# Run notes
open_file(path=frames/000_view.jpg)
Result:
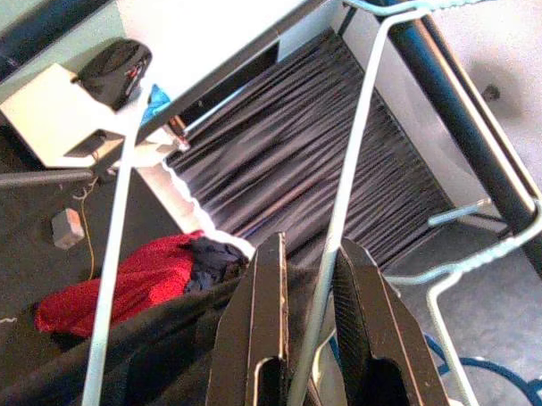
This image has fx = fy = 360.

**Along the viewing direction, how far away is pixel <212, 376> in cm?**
6.5 cm.

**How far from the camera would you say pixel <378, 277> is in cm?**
8.2 cm.

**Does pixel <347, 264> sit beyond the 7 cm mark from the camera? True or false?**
True.

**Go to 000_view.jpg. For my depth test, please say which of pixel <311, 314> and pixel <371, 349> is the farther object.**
Pixel <311, 314>.

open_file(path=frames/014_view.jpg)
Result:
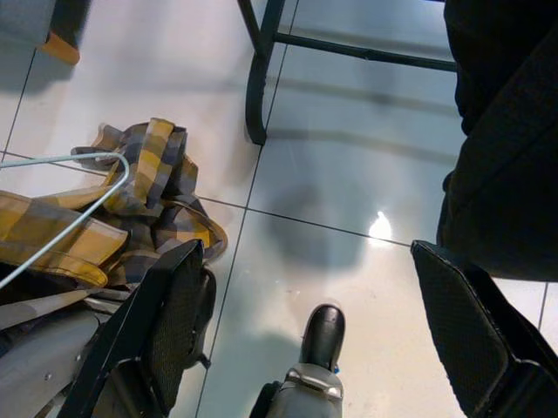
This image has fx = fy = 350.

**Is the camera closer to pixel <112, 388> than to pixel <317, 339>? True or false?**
True.

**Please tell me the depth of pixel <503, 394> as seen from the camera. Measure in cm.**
7.1 cm.

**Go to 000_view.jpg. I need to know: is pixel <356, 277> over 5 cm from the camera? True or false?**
True.

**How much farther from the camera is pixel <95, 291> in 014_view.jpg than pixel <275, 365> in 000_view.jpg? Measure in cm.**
37.6 cm.

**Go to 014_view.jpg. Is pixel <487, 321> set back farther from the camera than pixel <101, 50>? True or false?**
False.

